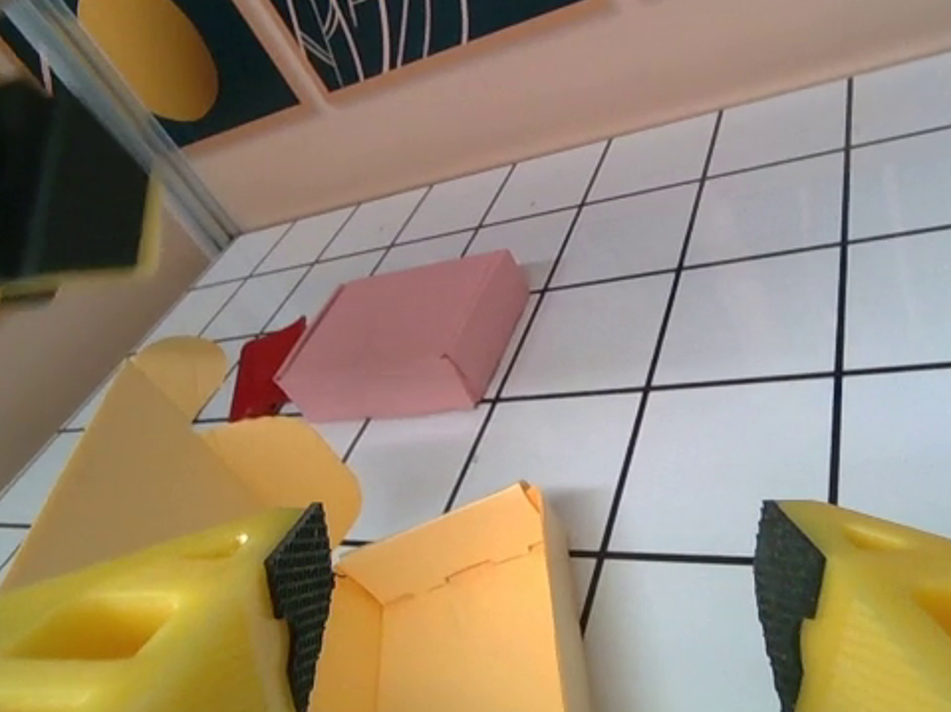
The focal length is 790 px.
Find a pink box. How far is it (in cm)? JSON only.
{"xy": [407, 342], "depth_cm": 49.4}
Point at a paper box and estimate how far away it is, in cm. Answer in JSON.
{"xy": [451, 629], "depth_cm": 35.9}
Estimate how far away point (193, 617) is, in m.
0.065
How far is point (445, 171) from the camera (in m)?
0.805
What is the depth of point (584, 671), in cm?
31.2
